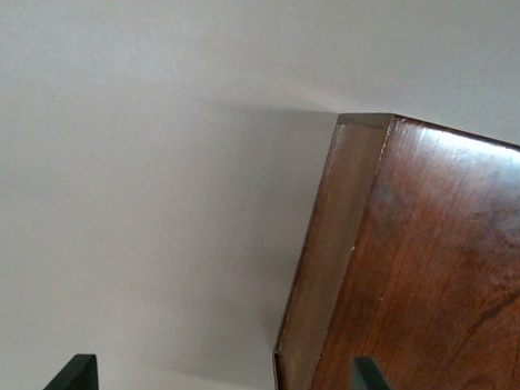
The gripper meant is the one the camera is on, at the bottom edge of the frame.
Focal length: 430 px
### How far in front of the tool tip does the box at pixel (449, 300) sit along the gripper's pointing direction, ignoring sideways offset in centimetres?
20.7 cm

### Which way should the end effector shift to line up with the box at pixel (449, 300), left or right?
right

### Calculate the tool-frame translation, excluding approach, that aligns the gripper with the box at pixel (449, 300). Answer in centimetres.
18.2 cm right, 3.0 cm down

